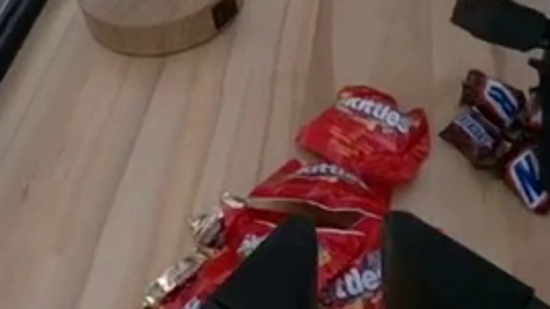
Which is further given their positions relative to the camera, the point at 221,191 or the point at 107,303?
the point at 221,191

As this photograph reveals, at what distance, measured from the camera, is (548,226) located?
40.2 centimetres

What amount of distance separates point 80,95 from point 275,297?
1.548 ft

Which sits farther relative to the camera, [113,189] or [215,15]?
[215,15]

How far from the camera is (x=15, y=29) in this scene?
1.833ft

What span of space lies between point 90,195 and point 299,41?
0.201m

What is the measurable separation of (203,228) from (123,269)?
0.058 meters

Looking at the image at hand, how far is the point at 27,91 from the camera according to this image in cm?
52.5

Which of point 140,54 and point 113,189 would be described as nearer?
point 113,189

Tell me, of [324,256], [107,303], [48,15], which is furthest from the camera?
[48,15]

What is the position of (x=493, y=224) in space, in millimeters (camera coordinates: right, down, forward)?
(134, 43, 407)

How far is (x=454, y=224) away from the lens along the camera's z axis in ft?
1.346

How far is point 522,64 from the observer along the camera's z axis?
0.489 meters

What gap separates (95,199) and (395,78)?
23.3cm

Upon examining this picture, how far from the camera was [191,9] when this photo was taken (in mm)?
518

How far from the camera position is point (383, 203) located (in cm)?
41.1

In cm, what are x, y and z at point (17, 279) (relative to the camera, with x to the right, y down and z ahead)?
(-16.2, 7.8, 42.0)

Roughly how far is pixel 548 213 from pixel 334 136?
14.4cm

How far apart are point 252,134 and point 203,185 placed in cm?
5.3

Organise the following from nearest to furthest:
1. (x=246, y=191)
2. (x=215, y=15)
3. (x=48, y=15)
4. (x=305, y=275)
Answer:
(x=305, y=275), (x=246, y=191), (x=215, y=15), (x=48, y=15)

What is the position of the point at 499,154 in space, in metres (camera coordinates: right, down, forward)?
(0.144, 0.000, 0.424)

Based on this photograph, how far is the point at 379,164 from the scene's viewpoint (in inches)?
16.96

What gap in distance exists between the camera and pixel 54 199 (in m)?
0.456
